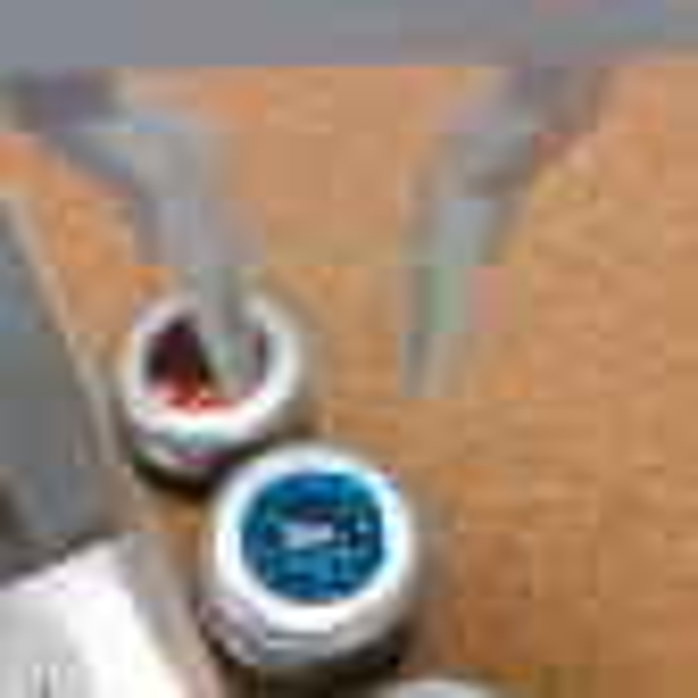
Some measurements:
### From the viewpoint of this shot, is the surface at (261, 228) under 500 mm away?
yes

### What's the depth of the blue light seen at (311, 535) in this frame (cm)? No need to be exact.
Maybe 25 cm.

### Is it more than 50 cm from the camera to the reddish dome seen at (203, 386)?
no

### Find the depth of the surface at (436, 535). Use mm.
Around 300 mm.

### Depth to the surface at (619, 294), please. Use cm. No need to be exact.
The depth is 37 cm.

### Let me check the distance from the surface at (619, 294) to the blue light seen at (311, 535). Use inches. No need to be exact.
Just about 7 in.

